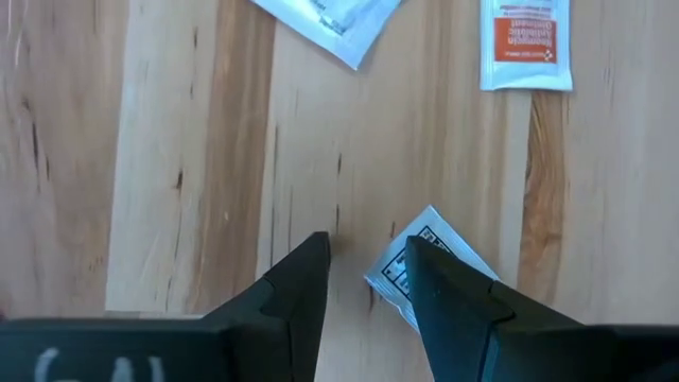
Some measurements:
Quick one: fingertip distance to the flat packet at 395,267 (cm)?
1.3 cm
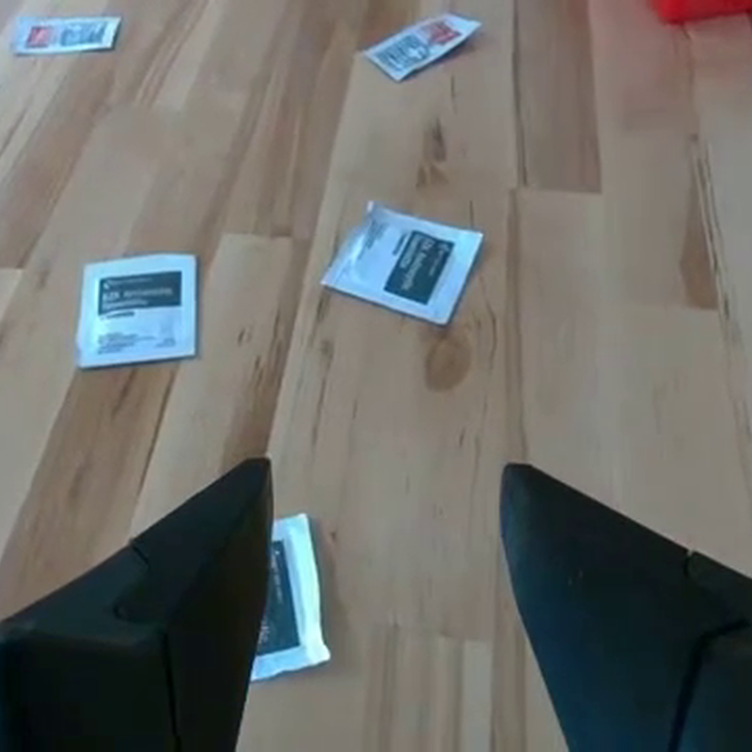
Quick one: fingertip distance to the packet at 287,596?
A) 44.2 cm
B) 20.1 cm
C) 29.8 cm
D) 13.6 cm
D
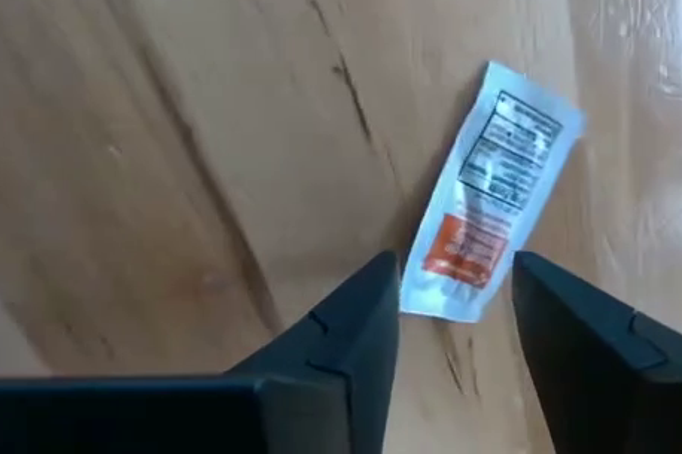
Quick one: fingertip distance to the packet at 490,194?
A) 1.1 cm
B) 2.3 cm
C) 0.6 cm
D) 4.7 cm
B
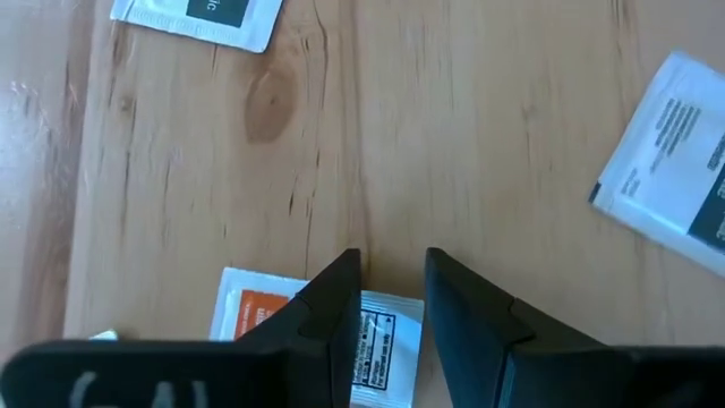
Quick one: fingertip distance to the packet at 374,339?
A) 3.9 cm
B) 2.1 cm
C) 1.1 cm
B
